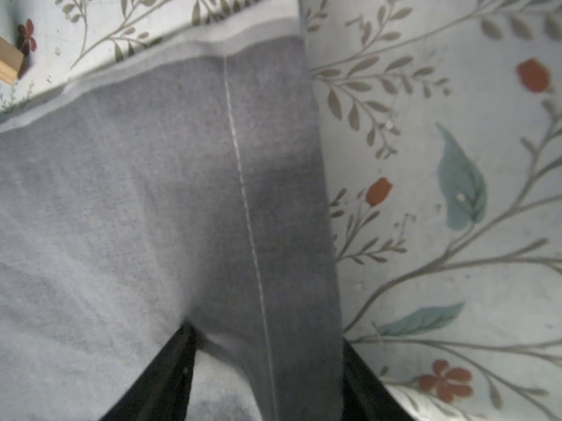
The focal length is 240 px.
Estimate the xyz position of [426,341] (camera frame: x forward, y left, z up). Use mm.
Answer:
(89, -51, -43)

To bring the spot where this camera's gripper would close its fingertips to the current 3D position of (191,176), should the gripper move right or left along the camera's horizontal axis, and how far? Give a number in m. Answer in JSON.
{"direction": "left", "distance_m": 0.023}

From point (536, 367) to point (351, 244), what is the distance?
0.065 meters

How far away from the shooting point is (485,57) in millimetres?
75

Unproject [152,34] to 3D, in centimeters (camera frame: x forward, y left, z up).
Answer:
(9.6, 5.5, 7.0)

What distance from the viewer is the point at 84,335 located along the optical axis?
98 millimetres

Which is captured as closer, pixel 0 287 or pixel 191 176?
pixel 191 176

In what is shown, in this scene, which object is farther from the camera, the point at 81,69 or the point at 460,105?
the point at 81,69

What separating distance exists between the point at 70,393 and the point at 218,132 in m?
0.141

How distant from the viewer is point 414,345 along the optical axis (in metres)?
0.090

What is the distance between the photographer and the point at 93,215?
85 mm

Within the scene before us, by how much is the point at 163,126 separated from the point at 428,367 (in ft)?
0.403

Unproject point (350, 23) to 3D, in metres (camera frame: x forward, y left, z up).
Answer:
(0.082, -0.023, 0.059)

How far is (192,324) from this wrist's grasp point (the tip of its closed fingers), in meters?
0.031

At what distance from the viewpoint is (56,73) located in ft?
0.367

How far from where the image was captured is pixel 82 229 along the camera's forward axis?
0.087 m

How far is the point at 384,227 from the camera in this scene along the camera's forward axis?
0.088 meters

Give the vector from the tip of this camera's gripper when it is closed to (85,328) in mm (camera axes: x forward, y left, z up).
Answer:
(2, 79, 1)

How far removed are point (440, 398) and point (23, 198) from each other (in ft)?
0.603

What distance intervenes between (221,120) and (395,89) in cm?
5.8

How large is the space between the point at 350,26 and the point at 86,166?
0.110m

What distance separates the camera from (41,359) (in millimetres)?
108

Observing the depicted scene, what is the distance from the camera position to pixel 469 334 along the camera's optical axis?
86 mm

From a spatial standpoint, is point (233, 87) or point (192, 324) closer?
point (233, 87)

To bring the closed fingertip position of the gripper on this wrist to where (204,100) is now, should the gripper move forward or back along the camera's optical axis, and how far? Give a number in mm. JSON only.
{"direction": "back", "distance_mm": 21}
